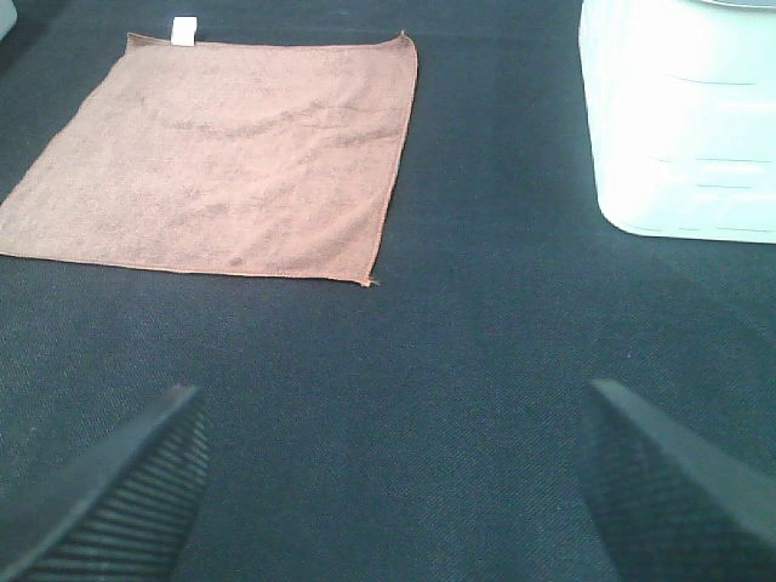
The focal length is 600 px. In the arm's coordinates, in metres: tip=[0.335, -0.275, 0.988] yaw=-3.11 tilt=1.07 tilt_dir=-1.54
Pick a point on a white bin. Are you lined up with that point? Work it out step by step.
White bin: at (680, 72)
Where the gripper would land if lowered vertically: below the picture
Gap right in the picture ≈ 0.173 m
Gap up in the picture ≈ 0.261 m
Picture right, in the arm's axes = (cos(yaw), sin(yaw)) = (cos(-3.11), sin(-3.11)) = (-1.000, -0.032)
Picture up, in the arm's axes = (-sin(yaw), cos(yaw)) = (0.032, -1.000)
Move = gap right × picture right + gap up × picture up = 0.173 × (-1.000, -0.032) + 0.261 × (0.032, -1.000) = (-0.165, -0.267) m
Goal = tip + move = (0.335, -0.275) + (-0.165, -0.267) = (0.170, -0.542) m
Length of the move = √((-0.165)² + (-0.267)²) = 0.314 m
Lined up (within 0.02 m)? 0.314 ≥ 0.02, so no
